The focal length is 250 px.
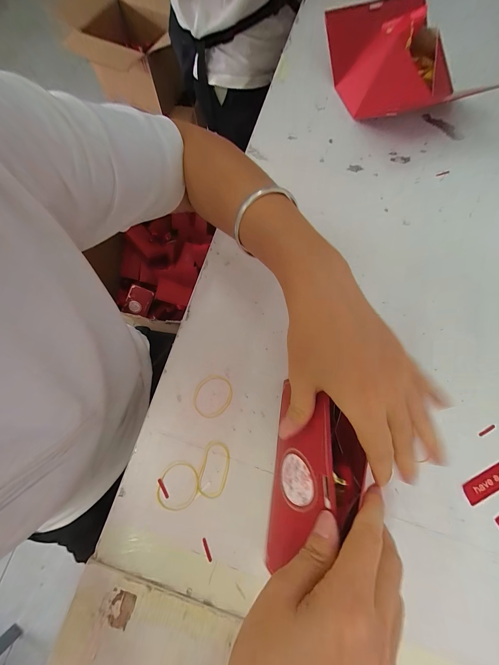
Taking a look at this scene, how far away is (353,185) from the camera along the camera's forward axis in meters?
0.34

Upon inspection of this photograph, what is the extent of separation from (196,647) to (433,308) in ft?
1.30

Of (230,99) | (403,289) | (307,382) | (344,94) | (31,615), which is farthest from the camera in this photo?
(31,615)

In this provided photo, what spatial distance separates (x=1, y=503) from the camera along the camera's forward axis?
183 millimetres

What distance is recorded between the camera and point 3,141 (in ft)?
0.48

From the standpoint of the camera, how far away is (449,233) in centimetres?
30.5

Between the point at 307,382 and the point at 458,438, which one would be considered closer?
the point at 307,382

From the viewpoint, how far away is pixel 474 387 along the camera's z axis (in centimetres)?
26.0

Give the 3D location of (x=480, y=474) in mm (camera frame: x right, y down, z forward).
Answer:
(217, 134, 235)

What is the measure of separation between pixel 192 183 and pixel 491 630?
0.46 metres

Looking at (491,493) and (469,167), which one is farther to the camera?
(469,167)

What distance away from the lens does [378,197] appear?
319 mm

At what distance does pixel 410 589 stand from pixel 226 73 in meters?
1.03

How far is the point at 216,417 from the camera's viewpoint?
0.26 m

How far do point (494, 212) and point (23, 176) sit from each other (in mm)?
480

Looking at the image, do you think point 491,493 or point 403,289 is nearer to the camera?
point 491,493

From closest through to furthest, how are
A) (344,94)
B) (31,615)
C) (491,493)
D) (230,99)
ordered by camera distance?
(491,493) → (344,94) → (230,99) → (31,615)

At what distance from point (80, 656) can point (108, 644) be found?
0.02m

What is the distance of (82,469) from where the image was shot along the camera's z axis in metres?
0.27

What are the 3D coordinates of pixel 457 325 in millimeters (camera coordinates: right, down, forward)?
(232, -8, 279)

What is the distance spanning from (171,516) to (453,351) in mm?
332

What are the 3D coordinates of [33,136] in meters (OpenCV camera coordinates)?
(-0.136, -0.123, 0.157)

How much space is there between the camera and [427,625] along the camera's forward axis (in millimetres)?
207
